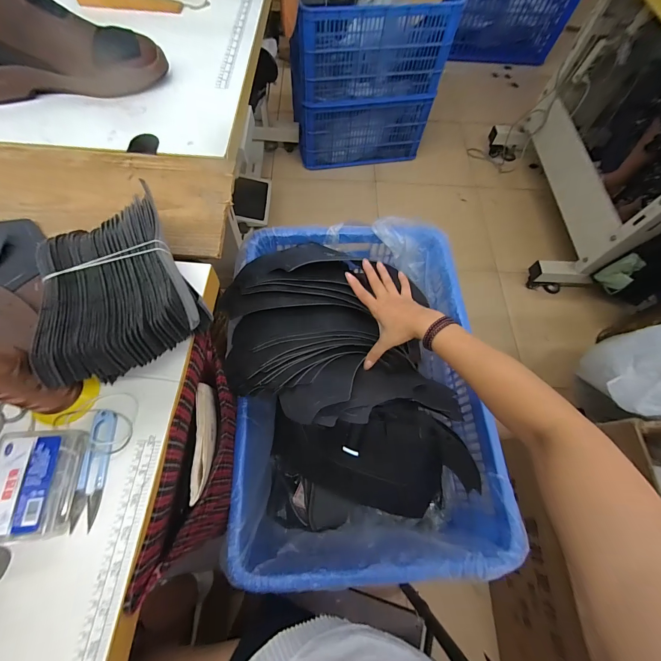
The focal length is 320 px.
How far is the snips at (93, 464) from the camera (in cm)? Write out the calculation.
Opposite edges: (101, 410), (72, 532)
True size ~ 11.6 cm
Size in the image = sqrt((101 - 72)**2 + (532 - 410)**2) = 125 px
Depth = focal length * true size / size in the image = 320 * 11.6 / 125 = 29.7 cm
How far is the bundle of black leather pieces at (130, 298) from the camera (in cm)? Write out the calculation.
Opposite edges: (31, 371), (191, 286)
True size ~ 17.5 cm
Size in the image = sqrt((191 - 31)**2 + (371 - 286)**2) = 181 px
Depth = focal length * true size / size in the image = 320 * 17.5 / 181 = 30.9 cm
